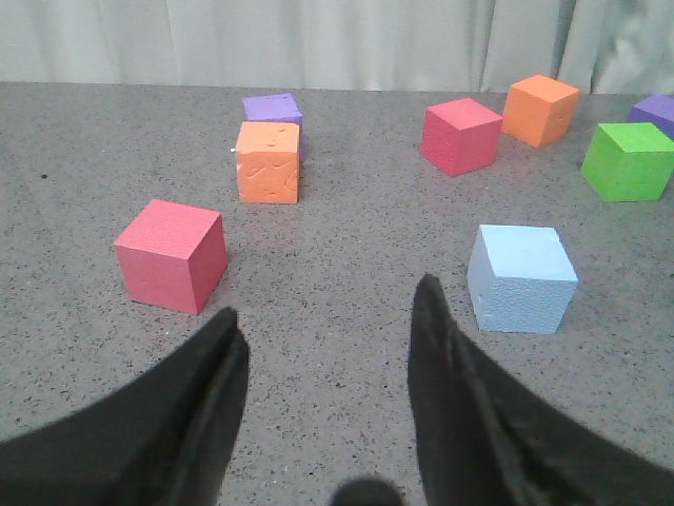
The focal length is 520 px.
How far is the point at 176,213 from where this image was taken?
0.418 meters

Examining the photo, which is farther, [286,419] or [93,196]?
[93,196]

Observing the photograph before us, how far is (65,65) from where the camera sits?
2.445 ft

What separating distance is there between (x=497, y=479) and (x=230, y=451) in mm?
55

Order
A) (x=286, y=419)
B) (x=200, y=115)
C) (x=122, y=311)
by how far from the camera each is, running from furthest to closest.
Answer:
1. (x=200, y=115)
2. (x=122, y=311)
3. (x=286, y=419)

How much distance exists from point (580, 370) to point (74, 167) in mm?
541

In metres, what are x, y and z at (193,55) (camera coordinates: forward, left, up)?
(0.734, 0.204, 0.246)

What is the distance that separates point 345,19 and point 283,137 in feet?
0.900

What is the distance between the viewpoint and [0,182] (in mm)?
554

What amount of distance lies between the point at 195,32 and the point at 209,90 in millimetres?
79

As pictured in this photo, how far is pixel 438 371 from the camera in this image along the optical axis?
0.103 m

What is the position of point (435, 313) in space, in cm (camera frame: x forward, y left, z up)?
(11.1, -2.1, -1.8)

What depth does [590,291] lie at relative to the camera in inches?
17.56

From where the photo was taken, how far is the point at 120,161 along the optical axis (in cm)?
59.3

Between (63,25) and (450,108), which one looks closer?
(450,108)

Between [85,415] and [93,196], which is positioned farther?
[93,196]

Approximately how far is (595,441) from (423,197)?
19.09 inches

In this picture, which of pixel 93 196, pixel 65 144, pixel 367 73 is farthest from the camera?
pixel 367 73

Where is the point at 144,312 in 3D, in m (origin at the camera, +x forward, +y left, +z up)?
(0.416, 0.155, -0.066)

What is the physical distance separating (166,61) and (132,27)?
2.35 inches

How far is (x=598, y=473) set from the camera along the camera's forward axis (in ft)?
0.211

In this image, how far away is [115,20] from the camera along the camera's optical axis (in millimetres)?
704

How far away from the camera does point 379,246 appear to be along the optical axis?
48.7 centimetres
